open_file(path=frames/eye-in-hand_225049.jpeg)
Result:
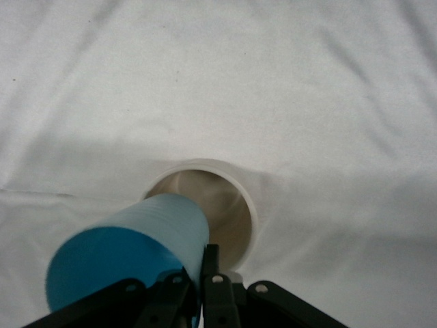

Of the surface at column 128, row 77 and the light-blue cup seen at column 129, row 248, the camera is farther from the surface at column 128, row 77.
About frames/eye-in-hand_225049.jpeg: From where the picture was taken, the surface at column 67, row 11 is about 26.9 centimetres away.
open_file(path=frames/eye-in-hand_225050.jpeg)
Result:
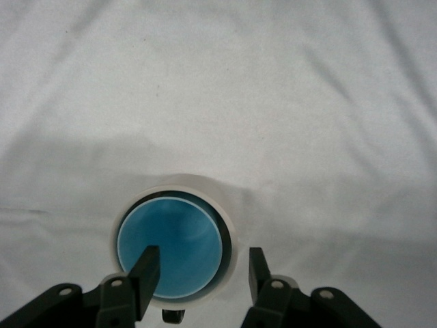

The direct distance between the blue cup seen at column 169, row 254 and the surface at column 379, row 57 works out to 26.2 centimetres.
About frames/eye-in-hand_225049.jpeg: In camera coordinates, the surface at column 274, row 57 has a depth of 26.2 centimetres.
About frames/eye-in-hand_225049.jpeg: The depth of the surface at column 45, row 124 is 28.5 centimetres.
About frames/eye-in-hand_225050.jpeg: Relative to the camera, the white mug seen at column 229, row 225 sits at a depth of 18.8 centimetres.
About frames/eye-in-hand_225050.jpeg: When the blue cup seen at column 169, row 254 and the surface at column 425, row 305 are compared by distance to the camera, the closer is the blue cup seen at column 169, row 254.
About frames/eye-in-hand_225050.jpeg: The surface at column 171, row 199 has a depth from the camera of 18.9 centimetres.
